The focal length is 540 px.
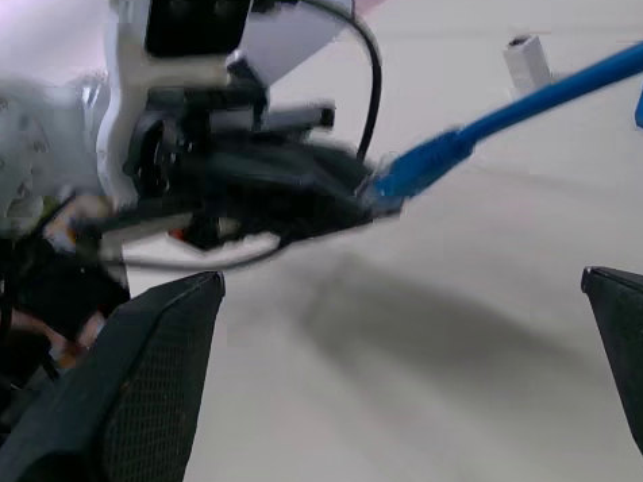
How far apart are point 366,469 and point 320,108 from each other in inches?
5.97

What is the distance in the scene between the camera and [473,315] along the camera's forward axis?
0.23m

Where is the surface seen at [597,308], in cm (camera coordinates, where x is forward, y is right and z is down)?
(9.6, 5.1, 1.3)

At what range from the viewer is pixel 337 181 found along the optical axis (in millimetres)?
160

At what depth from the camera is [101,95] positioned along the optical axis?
0.24 m

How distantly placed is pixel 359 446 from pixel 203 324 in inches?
5.83

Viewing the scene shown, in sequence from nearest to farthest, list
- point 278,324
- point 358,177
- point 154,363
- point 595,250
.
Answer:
1. point 154,363
2. point 358,177
3. point 595,250
4. point 278,324

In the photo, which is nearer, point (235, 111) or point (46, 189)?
point (235, 111)

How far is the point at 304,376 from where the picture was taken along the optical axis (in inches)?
10.45

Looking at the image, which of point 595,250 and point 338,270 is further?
point 338,270

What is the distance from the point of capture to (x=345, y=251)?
0.32 meters

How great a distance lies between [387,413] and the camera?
8.74 inches

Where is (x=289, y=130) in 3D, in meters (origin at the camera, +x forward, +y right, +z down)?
(0.221, -0.013, -0.045)

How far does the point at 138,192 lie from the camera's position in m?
0.21

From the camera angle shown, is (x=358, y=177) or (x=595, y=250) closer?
(x=358, y=177)

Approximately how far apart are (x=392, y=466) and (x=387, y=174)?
0.12 m

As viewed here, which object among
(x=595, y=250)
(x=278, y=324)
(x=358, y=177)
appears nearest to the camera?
(x=358, y=177)

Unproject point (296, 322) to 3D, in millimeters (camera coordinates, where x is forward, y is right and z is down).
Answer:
(299, -13, 45)

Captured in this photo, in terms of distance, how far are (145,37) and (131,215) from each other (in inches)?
2.42

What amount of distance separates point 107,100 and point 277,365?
0.15 metres

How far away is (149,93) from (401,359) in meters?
0.15

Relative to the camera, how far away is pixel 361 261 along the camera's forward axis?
1.004ft

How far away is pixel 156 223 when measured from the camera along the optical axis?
7.53 inches
